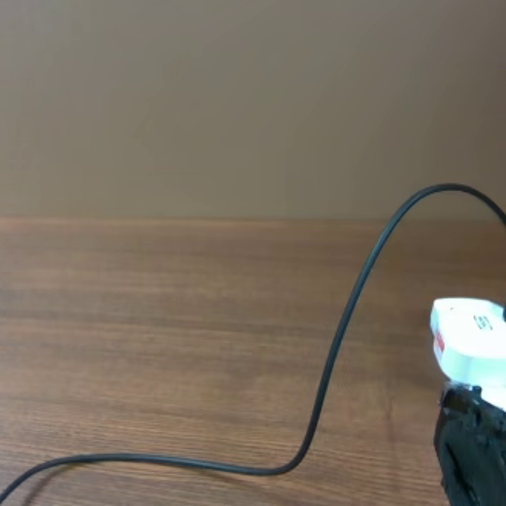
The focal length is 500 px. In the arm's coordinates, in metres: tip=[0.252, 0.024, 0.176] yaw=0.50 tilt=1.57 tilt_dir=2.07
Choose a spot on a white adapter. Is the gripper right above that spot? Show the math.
White adapter: at (496, 352)
Spot straight below the gripper: below the picture
Gap right in the picture ~ 0.174 m
Gap up in the picture ~ 0.175 m
Picture right, in the arm's axes = (cos(yaw), sin(yaw)) = (cos(0.50), sin(0.50)) = (0.878, 0.479)
Picture up, in the arm's axes = (-sin(yaw), cos(yaw)) = (-0.479, 0.878)
Move = gap right * picture right + gap up * picture up = 0.174 * (0.878, 0.479) + 0.175 * (-0.479, 0.878) = (0.069, 0.237) m
Target = tip + move = (0.252, 0.024) + (0.069, 0.237) = (0.321, 0.261) m
Distance to move = sqrt(0.069**2 + 0.237**2) = 0.247 m
Lined up (within 0.02 m)? 0.247 >= 0.02, so no
